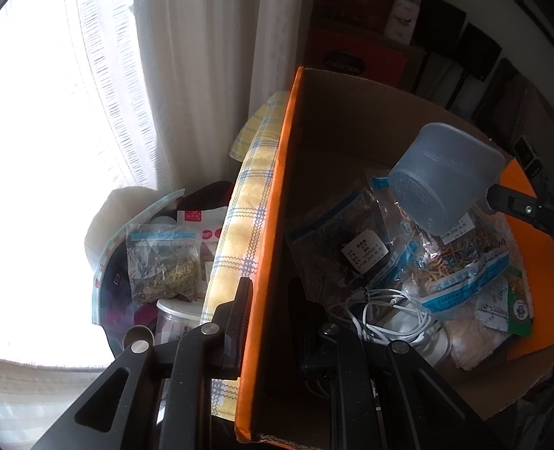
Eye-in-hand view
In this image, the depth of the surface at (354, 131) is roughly 216 mm.
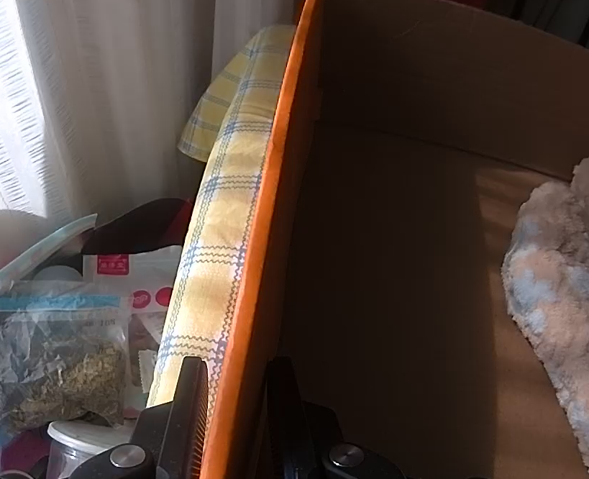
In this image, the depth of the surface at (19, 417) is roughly 298 mm.
